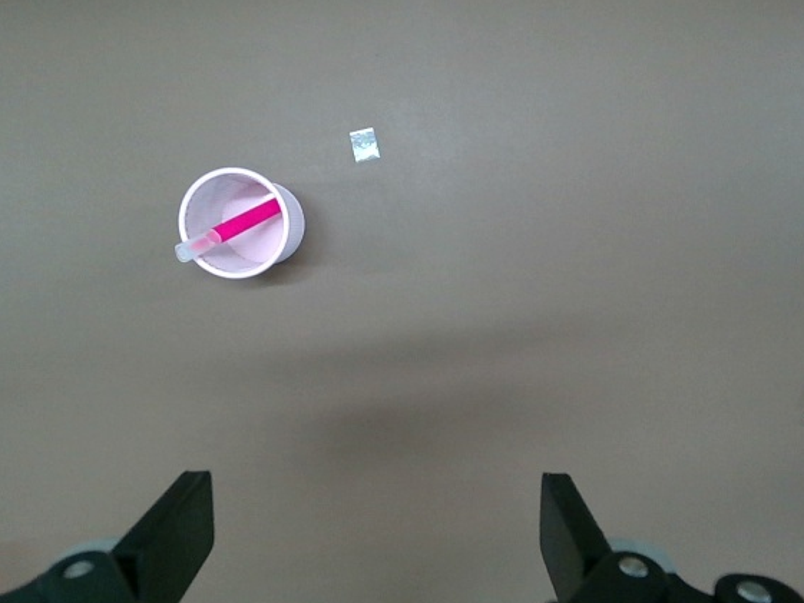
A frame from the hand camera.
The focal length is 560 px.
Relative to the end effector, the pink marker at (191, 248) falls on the left.
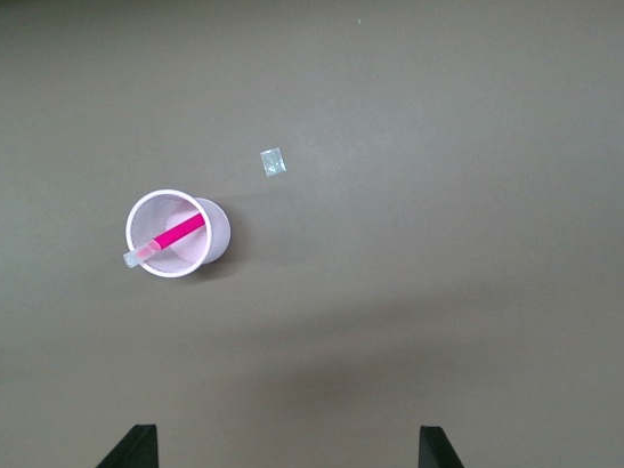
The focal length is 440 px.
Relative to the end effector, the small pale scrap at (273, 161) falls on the left.
